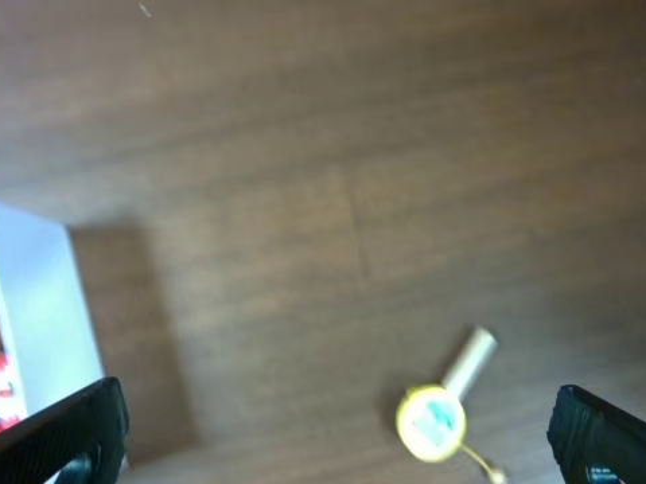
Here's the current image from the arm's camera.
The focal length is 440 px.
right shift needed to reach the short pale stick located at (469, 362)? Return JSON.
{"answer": true}
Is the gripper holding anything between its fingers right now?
No, the gripper is open and empty.
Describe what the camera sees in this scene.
A blurry view looks onto a brown wood-grain surface, with dark gripper fingers at the two lower corners. Near the bottom lies a small round yellow-rimmed item with a pale handle and a bead on a cord, resembling a toy rattle drum. At the left edge is part of a pale box-like object with something red and white inside or beside it.
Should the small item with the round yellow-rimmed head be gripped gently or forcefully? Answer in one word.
Gently
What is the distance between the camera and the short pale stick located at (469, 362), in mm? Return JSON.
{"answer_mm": 321}
